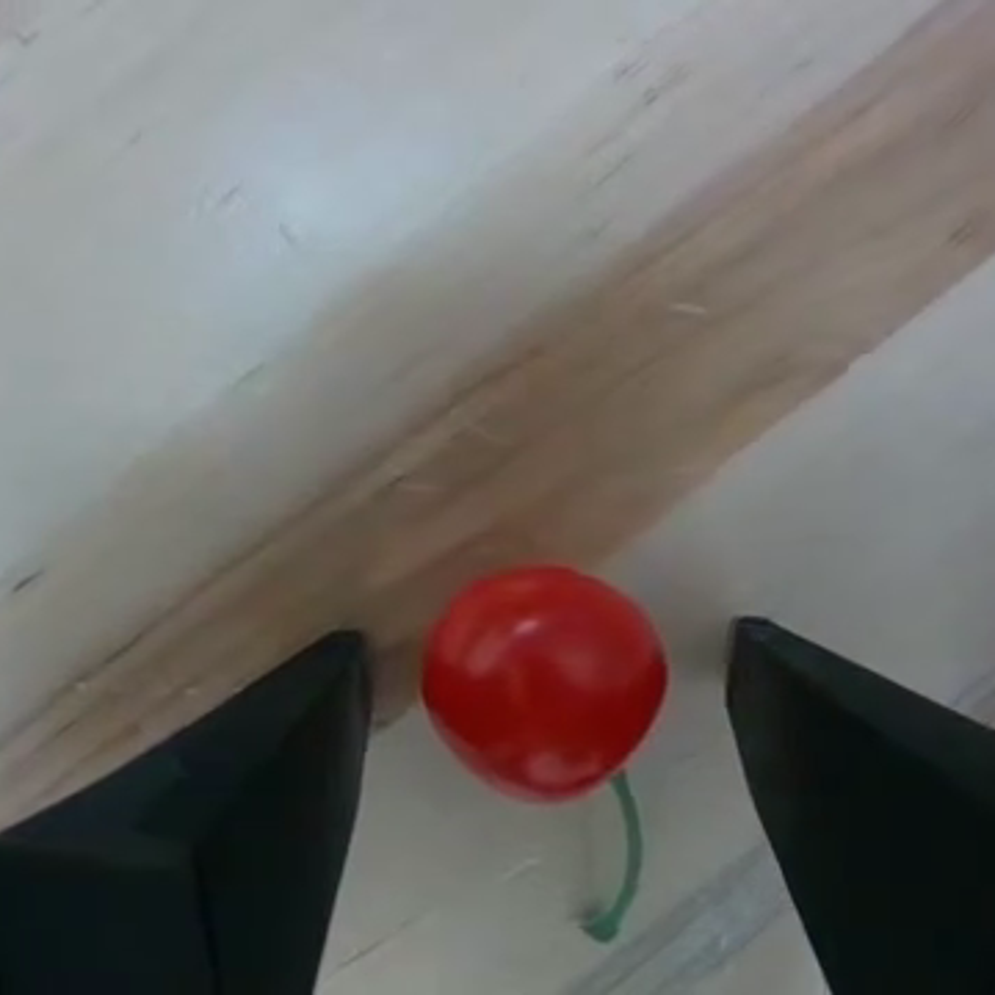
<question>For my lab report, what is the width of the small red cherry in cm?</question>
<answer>2.6 centimetres.</answer>
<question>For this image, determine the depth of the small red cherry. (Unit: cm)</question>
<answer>9.3 centimetres.</answer>
